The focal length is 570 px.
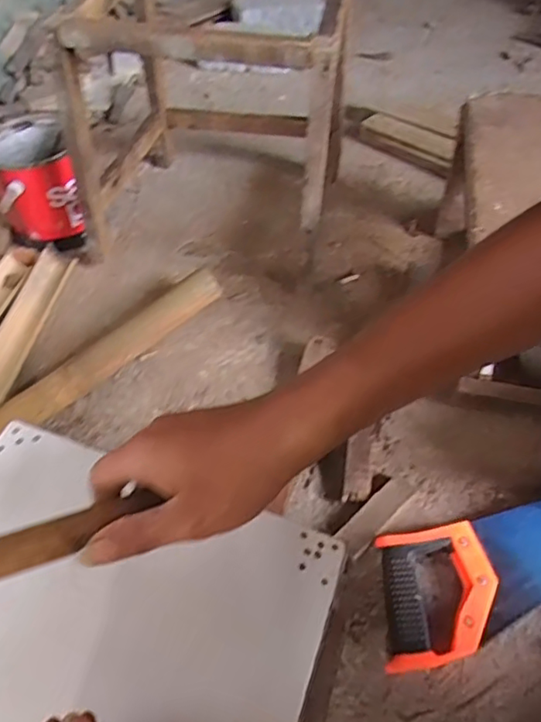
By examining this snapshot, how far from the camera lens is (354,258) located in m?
0.853

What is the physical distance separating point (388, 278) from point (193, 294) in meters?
0.294

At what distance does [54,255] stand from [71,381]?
0.861 ft

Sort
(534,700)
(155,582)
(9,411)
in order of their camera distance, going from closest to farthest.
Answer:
1. (155,582)
2. (534,700)
3. (9,411)

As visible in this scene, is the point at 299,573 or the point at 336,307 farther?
the point at 336,307

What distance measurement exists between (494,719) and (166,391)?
0.468 m

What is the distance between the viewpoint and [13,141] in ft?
2.773

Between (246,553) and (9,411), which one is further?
(9,411)

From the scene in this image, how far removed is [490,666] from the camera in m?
0.566

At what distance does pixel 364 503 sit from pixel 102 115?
3.022 ft

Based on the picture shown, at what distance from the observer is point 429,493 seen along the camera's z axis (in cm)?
66.8

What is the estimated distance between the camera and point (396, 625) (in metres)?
0.580

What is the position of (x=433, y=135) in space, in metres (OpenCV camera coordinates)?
(0.284, -0.393, 0.983)

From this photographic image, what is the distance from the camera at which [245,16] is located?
129.1cm

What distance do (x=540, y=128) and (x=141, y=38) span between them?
1.526ft

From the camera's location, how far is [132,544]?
31.2cm

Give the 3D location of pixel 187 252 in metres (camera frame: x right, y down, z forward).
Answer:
(-0.128, -0.168, 0.858)

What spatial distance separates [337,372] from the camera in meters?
0.304

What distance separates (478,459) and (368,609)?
8.23 inches

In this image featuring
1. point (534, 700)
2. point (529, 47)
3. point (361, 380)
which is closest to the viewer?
point (361, 380)

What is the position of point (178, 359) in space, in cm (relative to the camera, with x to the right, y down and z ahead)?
(-12.1, -0.3, 73.5)

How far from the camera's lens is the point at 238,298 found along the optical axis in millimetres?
806

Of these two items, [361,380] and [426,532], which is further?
[426,532]
